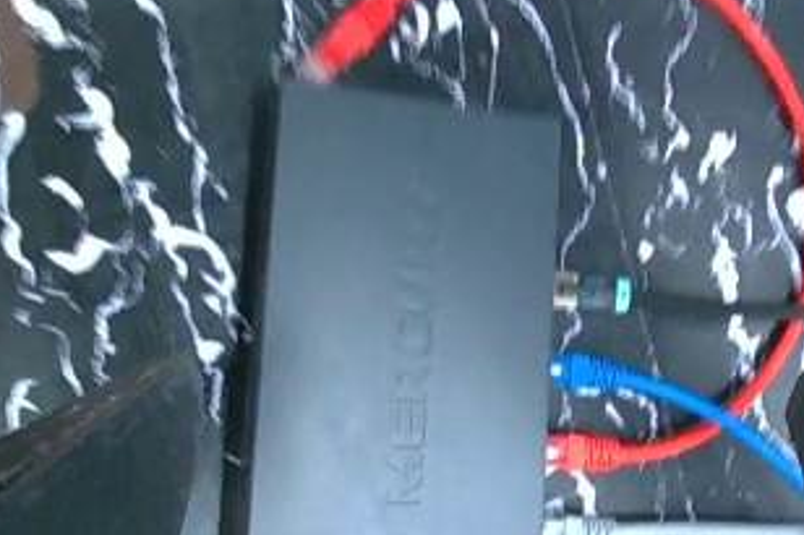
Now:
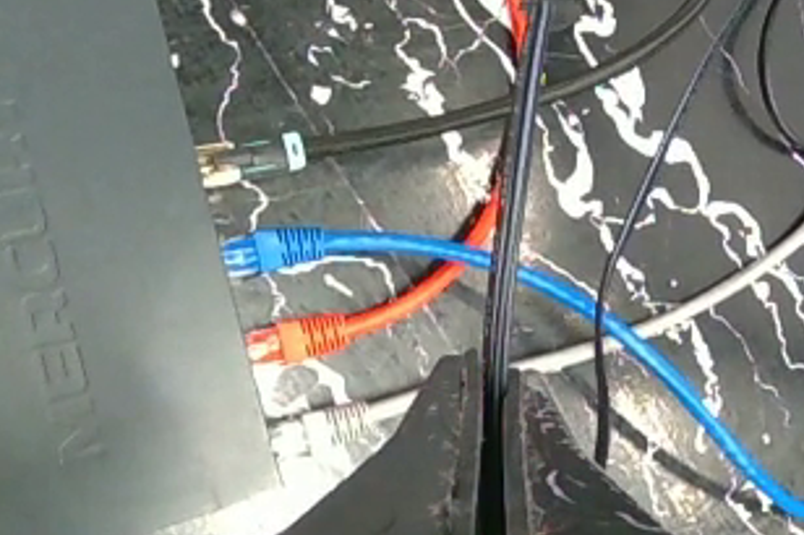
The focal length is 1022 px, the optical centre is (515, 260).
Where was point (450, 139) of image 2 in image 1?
[734, 319]
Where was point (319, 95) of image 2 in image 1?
[644, 251]
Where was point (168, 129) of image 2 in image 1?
[539, 254]
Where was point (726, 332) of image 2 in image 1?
out of view
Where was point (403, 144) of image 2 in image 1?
[697, 313]
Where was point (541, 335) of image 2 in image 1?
[761, 504]
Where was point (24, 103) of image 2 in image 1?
[444, 204]
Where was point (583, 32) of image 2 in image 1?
out of view
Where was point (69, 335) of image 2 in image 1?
[422, 399]
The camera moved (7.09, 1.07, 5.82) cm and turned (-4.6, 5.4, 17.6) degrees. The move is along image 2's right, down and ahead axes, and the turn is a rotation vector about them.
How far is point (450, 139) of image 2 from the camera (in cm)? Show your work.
Same point in image 1: (734, 319)
Lens distortion: small
Corrected for the turn = (734, 319) rotated by (4.6, -5.4, -17.6) degrees = (632, 184)
Shift in x = 632 - 450 = 182 px
Pixels from centre = 632 - 515 = 117 px
Depth = (focal length · move right - pixels from centre · move ahead) / shift = (1022 · 7.09 - 117 · 5.82) / 182 = (7245.98 - 680.94) / 182 = 6565.04 / 182 = 36.1 cm
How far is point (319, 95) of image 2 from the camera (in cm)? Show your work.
Same point in image 1: (644, 251)
Lens distortion: small
Corrected for the turn = (644, 251) rotated by (4.6, -5.4, -17.6) degrees = (528, 146)
Shift in x = 528 - 319 = 209 px
Pixels from centre = 528 - 515 = 13 px
Depth = (focal length · move right - pixels from centre · move ahead) / shift = (1022 · 7.09 - 13 · 5.82) / 209 = (7245.98 - 75.66) / 209 = 7170.32 / 209 = 34.3 cm
